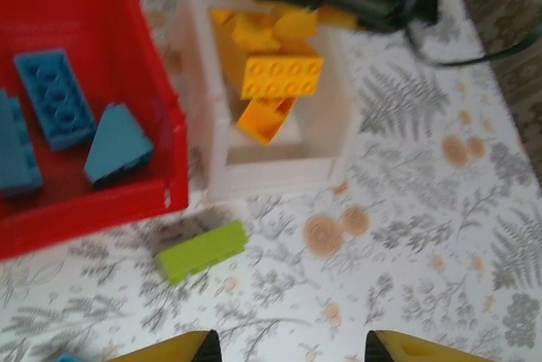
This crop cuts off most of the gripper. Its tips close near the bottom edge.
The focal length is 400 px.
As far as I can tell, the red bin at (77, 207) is 24.1 cm from the camera.
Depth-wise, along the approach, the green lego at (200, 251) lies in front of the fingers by 16.5 cm.
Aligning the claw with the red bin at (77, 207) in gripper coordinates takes 12.9 cm left and 3.5 cm down.
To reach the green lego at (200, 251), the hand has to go left.
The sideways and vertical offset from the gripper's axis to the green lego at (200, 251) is 6.1 cm left and 7.9 cm down.
